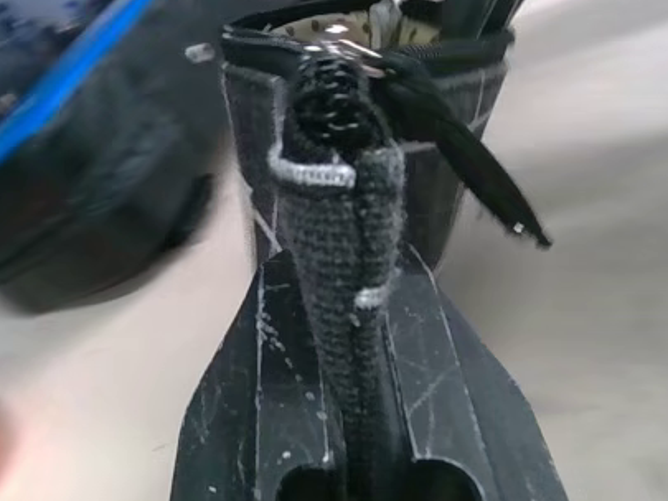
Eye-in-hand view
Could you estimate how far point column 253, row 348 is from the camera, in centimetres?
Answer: about 7.0 cm
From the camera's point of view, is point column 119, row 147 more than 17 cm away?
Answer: yes
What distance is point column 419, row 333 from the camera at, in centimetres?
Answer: about 6.9 cm
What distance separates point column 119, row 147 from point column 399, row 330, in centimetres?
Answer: about 33.7 cm
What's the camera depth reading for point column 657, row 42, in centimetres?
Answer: about 31.0 cm
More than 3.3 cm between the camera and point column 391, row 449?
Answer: yes
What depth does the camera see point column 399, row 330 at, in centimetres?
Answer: about 6.9 cm
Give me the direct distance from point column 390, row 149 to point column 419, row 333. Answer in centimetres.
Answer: about 1.9 cm
